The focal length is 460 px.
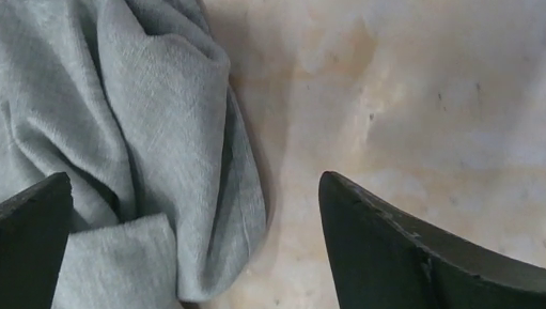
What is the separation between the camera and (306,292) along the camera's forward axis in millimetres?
212

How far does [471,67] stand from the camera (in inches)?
6.00

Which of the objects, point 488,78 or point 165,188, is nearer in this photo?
point 488,78

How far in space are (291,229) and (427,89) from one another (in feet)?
0.27

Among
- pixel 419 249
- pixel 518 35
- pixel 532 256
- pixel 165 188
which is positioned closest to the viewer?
pixel 419 249

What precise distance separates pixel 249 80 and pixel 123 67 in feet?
0.17

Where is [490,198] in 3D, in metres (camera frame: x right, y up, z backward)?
(0.071, -0.014, -0.165)

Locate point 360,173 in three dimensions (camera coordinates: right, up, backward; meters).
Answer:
(0.032, -0.007, -0.181)

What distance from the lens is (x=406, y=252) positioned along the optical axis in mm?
93

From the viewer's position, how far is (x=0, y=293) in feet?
0.30

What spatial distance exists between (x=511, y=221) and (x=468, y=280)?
10.0 cm

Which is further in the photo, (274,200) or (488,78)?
(274,200)

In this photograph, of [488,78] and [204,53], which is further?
[204,53]

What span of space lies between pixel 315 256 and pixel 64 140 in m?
0.12

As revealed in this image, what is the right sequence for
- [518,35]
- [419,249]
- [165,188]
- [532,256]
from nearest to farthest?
[419,249] → [518,35] → [532,256] → [165,188]

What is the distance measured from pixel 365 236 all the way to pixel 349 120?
69mm

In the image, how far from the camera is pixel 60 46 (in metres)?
0.18

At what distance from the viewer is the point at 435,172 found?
0.555 ft

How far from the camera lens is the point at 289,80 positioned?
0.589ft

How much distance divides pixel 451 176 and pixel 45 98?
16.2 centimetres

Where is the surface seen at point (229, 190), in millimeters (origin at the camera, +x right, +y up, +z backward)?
(-19, -15, -192)

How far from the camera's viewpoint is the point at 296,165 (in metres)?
0.19

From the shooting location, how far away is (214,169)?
17.5 centimetres
